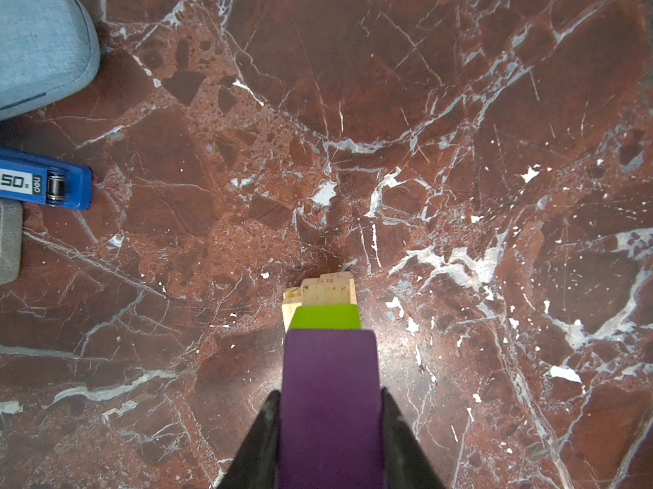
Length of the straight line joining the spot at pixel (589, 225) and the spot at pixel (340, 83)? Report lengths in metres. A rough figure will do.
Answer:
0.22 m.
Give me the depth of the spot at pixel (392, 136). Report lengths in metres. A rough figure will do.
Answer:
0.21 m.
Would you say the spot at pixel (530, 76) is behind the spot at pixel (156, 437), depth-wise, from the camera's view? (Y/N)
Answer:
N.
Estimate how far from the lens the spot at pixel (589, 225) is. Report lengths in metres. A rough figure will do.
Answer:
0.22 m.
